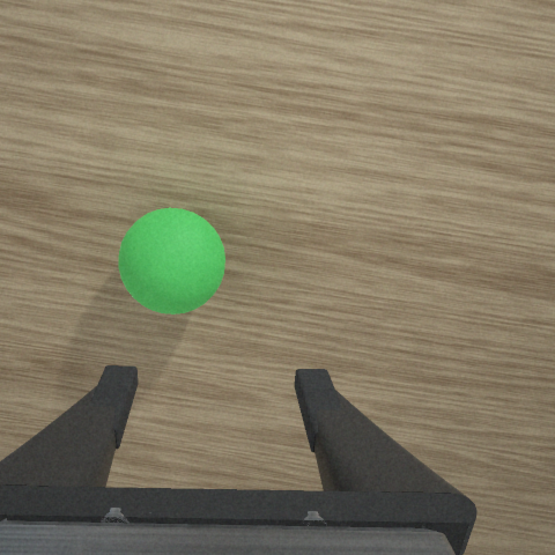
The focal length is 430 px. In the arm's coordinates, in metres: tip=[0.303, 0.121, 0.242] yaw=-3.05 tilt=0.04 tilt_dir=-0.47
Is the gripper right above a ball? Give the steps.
Ball: at (171, 260)
Spot straight below the gripper: (227, 228)
Gap right in the picture ≈ -0.029 m
Gap up in the picture ≈ -0.002 m
Picture right, in the arm's axes = (cos(yaw), sin(yaw)) = (cos(-3.05), sin(-3.05)) = (-0.996, -0.091)
Picture up, in the arm's axes = (-sin(yaw), cos(yaw)) = (0.091, -0.996)
Move = gap right * picture right + gap up * picture up = -0.029 * (-0.996, -0.091) + (-0.002) * (0.091, -0.996) = (0.029, 0.005) m
Target = tip + move = (0.303, 0.121) + (0.029, 0.005) = (0.332, 0.126) m
Length of the move = sqrt(0.029^2 + 0.005^2) = 0.029 m
Lined up (within 0.02 m)? 0.029 >= 0.02, so no
